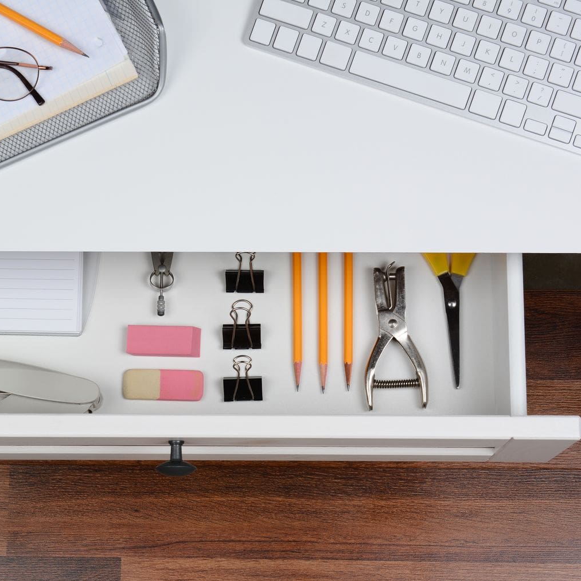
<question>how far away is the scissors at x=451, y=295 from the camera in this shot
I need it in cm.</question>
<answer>roughly 85.0 cm</answer>
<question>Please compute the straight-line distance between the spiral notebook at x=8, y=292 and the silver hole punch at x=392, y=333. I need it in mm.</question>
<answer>roughly 336 mm</answer>
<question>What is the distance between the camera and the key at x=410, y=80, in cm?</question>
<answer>roughly 72.1 cm</answer>
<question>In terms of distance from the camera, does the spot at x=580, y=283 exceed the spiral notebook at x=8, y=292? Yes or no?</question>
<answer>yes</answer>
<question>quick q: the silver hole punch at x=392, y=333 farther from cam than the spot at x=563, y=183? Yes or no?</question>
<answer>yes</answer>
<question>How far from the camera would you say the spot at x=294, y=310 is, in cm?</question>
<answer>roughly 86.0 cm</answer>
